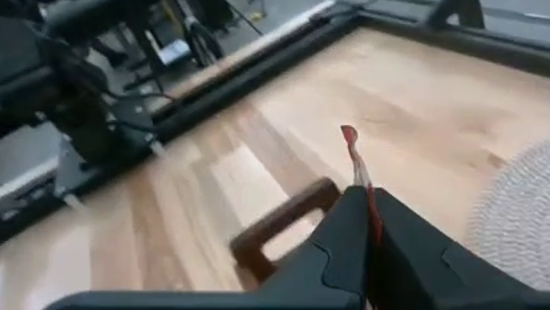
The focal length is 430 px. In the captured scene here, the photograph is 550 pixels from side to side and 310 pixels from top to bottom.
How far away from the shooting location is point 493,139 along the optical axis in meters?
0.304

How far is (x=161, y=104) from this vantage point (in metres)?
0.605

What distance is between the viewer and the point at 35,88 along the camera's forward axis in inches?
17.56

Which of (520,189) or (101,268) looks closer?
(520,189)

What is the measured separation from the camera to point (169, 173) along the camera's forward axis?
48.0cm

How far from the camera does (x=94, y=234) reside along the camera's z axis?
1.469ft

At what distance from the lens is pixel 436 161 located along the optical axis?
0.314 meters

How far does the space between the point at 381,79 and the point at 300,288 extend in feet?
1.345

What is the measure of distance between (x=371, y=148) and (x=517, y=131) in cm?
11.5

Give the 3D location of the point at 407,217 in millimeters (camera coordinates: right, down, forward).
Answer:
(27, 13, 85)

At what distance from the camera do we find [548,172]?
0.251m

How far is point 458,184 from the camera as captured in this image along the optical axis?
0.940 feet

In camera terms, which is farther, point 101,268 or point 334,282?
point 101,268

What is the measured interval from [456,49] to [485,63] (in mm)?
42

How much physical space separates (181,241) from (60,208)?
222 millimetres

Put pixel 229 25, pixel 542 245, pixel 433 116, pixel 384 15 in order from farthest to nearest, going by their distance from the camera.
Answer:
pixel 229 25
pixel 384 15
pixel 433 116
pixel 542 245

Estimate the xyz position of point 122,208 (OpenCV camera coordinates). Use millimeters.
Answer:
(-154, 54, 466)

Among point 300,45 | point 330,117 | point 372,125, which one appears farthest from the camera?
point 300,45

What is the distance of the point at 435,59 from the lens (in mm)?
427

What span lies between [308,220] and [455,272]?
0.263 meters

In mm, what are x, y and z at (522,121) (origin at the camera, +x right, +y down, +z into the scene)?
(186, -24, 303)

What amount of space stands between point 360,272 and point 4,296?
462mm

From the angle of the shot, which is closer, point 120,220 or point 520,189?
point 520,189
